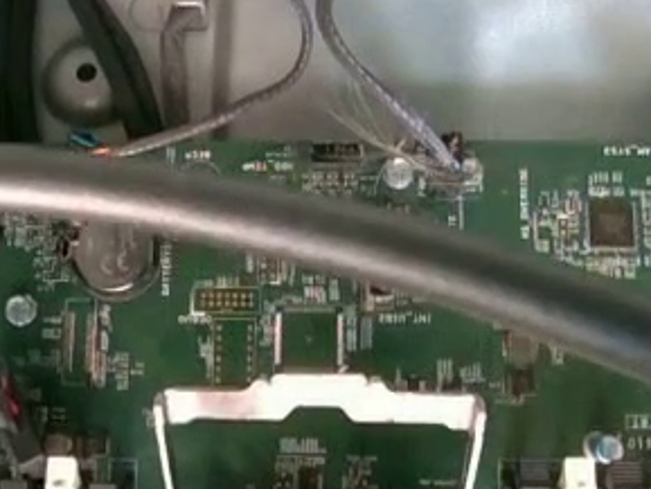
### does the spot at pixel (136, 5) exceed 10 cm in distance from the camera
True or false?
true

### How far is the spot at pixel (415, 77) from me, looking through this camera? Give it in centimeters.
24.9 cm

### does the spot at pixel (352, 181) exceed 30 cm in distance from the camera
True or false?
false

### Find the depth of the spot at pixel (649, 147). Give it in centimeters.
23.0 cm

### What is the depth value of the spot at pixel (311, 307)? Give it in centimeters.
22.0 cm

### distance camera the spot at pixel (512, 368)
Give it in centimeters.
21.7 cm

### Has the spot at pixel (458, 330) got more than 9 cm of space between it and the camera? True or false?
true

